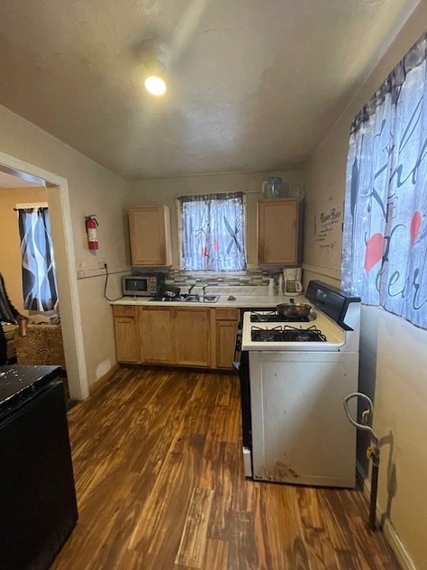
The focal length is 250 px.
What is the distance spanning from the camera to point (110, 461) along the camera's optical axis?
67.4 inches

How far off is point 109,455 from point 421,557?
5.78 ft

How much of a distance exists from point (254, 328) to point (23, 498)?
1396 mm

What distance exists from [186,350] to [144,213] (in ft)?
5.76

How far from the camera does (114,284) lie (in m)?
3.06

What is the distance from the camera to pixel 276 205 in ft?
9.36

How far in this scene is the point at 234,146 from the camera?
2.38m

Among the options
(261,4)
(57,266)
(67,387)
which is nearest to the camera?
(261,4)

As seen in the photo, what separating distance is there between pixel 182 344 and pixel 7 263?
114 inches

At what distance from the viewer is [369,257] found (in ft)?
4.09

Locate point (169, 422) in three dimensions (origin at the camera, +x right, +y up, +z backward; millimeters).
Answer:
(-371, -1166, -2098)

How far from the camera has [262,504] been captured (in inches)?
54.7

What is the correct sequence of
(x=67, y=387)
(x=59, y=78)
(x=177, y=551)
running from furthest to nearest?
1. (x=67, y=387)
2. (x=59, y=78)
3. (x=177, y=551)

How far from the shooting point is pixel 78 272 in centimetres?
241

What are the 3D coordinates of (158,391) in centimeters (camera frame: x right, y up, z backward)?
(-58, -111, -258)

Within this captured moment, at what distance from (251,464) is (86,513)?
3.17ft

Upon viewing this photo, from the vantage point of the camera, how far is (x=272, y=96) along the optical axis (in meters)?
1.61

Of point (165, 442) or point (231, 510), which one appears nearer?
point (231, 510)

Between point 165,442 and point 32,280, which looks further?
point 32,280

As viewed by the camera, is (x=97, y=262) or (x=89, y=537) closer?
(x=89, y=537)

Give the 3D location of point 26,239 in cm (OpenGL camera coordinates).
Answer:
(-259, 63, -342)

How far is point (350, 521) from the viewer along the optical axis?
4.21 feet

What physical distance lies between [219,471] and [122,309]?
1.99 m
